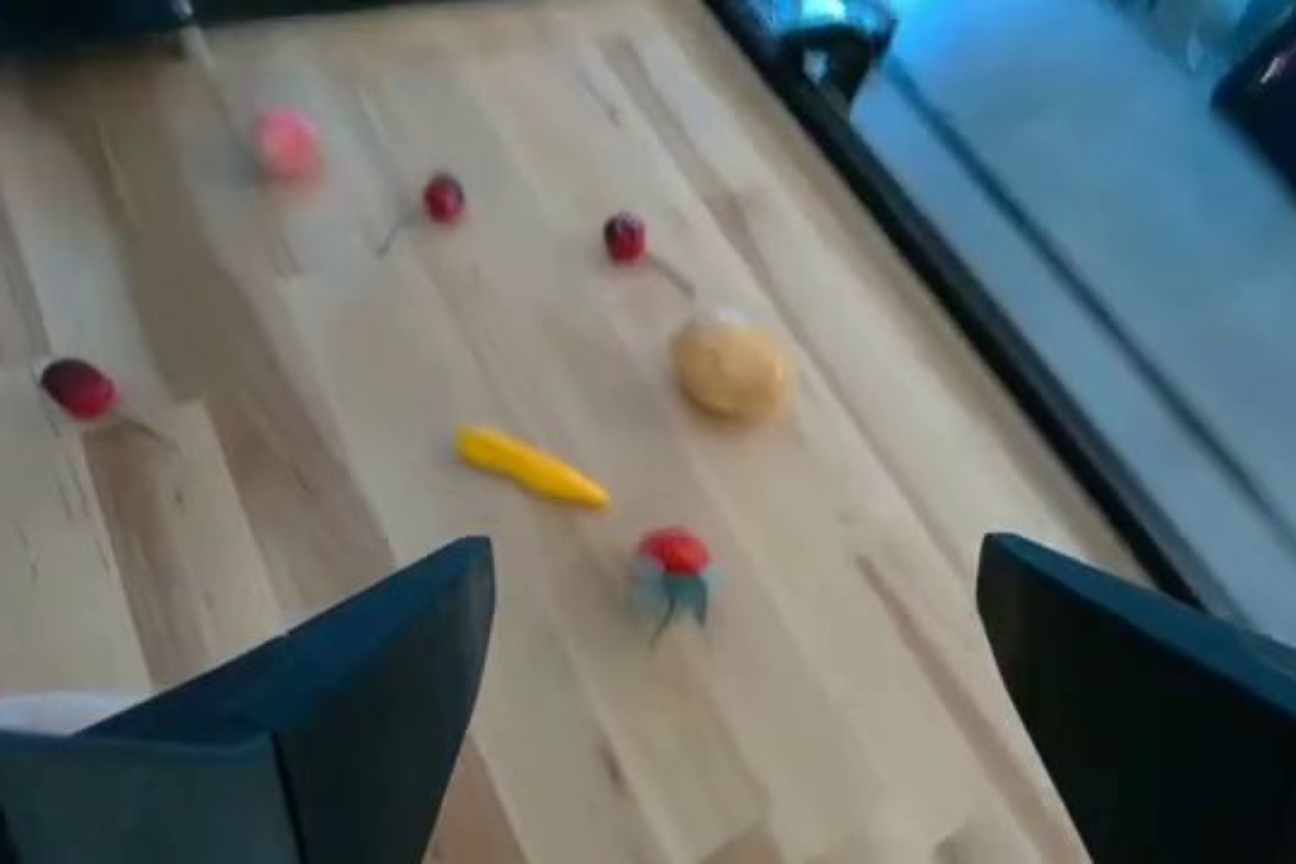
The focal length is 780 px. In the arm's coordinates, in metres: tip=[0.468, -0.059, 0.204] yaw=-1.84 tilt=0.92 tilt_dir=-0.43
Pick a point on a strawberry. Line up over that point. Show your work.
Strawberry: pixel (670, 558)
Spot straight below the gripper: (577, 775)
Gap right in the picture ≈ 0.028 m
Gap up in the picture ≈ 0.075 m
Picture right, in the arm's axes = (cos(yaw), sin(yaw)) = (cos(-1.84), sin(-1.84)) = (-0.266, -0.964)
Picture up, in the arm's axes = (-sin(yaw), cos(yaw)) = (0.964, -0.266)
Move = gap right × picture right + gap up × picture up = 0.028 × (-0.266, -0.964) + 0.075 × (0.964, -0.266) = (0.065, -0.047) m
Target = tip + move = (0.468, -0.059) + (0.065, -0.047) = (0.533, -0.106) m
Distance to move = √(0.065² + (-0.047)²) = 0.080 m
Lined up before moving (within 0.02 m)? 0.080 ≥ 0.02, so no
